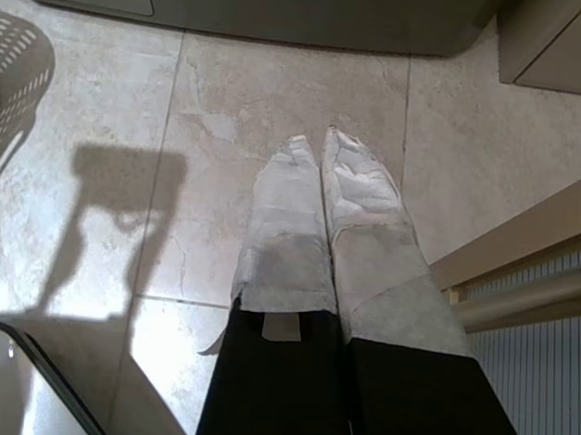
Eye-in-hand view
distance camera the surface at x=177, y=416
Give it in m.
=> 0.725
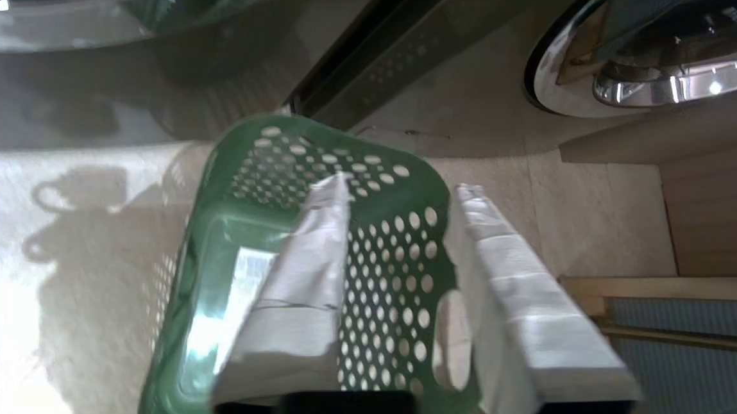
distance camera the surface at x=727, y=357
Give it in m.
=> 0.732
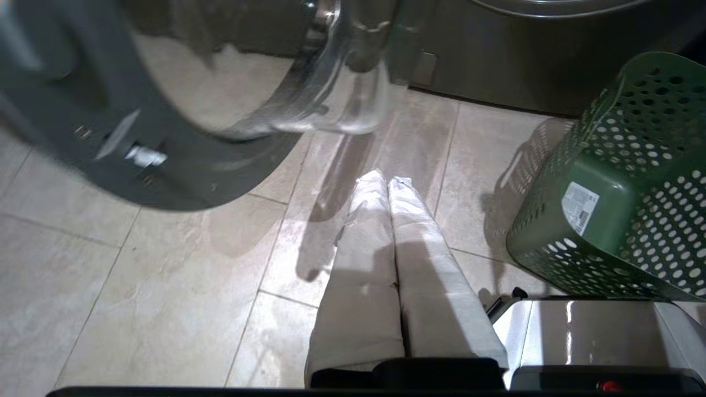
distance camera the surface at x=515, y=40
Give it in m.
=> 0.697
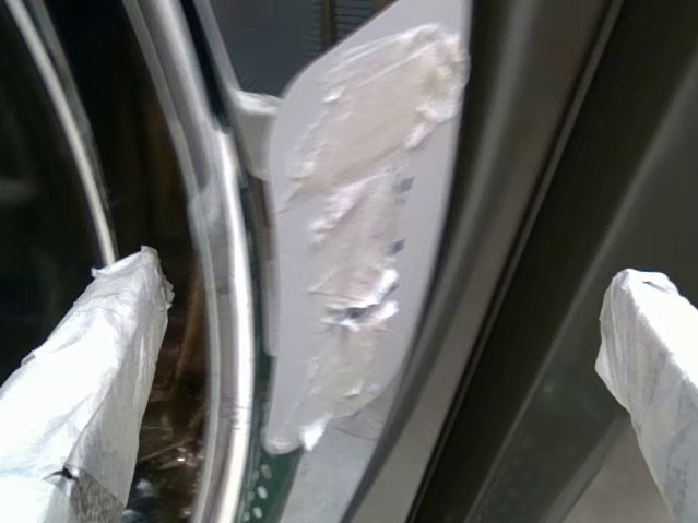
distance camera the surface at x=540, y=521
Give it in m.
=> 0.398
